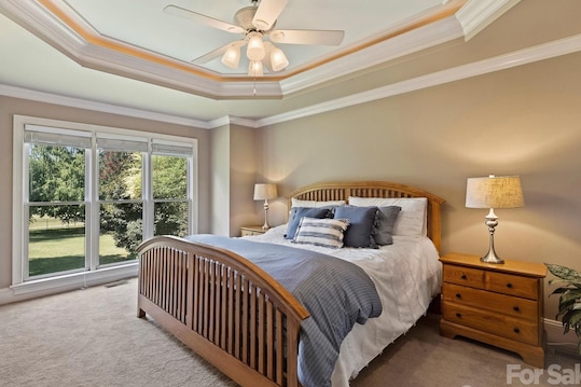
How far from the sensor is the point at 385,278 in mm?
2245

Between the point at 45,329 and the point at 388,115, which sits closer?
the point at 45,329

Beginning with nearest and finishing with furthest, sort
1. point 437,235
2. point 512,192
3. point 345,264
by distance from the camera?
point 345,264
point 512,192
point 437,235

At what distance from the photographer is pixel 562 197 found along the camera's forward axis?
2.66 metres

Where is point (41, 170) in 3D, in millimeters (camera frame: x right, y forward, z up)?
(-3200, 3690, 290)

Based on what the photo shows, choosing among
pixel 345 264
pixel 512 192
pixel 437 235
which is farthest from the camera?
pixel 437 235

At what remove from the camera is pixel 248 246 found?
263 centimetres

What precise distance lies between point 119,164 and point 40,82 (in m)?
1.39

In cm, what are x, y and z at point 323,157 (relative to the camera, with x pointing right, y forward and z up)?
(47, 435, 50)

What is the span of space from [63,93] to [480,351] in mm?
5141

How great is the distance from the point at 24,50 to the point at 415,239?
3.96 meters

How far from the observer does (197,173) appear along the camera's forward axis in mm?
5144

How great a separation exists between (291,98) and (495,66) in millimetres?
2206

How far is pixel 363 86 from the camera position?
364 cm

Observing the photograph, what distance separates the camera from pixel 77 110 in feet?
12.7

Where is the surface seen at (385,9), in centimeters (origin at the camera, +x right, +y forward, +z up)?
(75, 247, 146)

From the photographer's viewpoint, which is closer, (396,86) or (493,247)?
(493,247)

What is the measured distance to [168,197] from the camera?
490cm

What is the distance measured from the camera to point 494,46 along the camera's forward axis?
8.93ft

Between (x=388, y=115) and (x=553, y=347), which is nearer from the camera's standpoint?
(x=553, y=347)

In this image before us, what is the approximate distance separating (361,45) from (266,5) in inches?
56.0

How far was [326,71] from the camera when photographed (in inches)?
135

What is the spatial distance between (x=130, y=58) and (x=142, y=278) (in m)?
2.29
